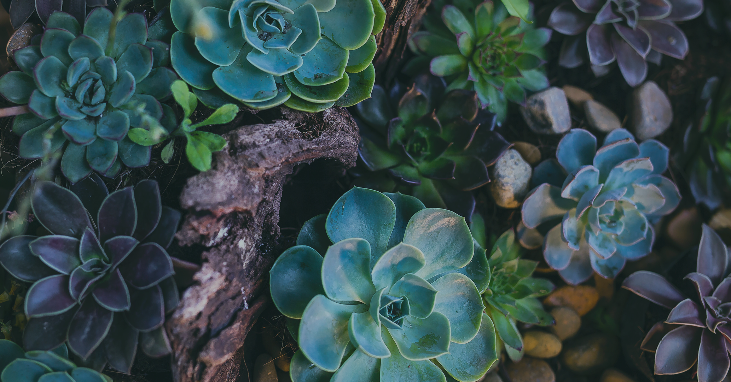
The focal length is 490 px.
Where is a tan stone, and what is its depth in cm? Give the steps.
Location: (591, 353)
Edges: (562, 361), (619, 345)
Apparent span = √((619 − 562)² + (361 − 345)²) = 59 px
True span ≈ 3.4 cm
Distance from the camera = focal length × true span ÷ apparent span = 490 × 3.4 ÷ 59 = 28.2 cm
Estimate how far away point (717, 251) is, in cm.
26.2
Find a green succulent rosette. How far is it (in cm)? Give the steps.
Location: (512, 290)
Edges: (480, 215), (521, 357)
Apparent span = √((521 − 480)² + (357 − 215)²) = 148 px
True span ≈ 7.9 cm
Distance from the camera = focal length × true span ÷ apparent span = 490 × 7.9 ÷ 148 = 26.2 cm
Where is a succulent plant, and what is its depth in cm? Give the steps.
Location: (428, 144)
Edges: (357, 115), (489, 165)
Apparent span = √((489 − 357)² + (165 − 115)²) = 141 px
True span ≈ 7.3 cm
Distance from the camera = focal length × true span ÷ apparent span = 490 × 7.3 ÷ 141 = 25.4 cm
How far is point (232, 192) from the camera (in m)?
0.18
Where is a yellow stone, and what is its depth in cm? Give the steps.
Location: (574, 298)
Edges: (545, 298), (598, 298)
Apparent span = 598 − 545 = 53 px
True span ≈ 3.1 cm
Distance from the camera = focal length × true span ÷ apparent span = 490 × 3.1 ÷ 53 = 28.7 cm
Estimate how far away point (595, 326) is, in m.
0.29
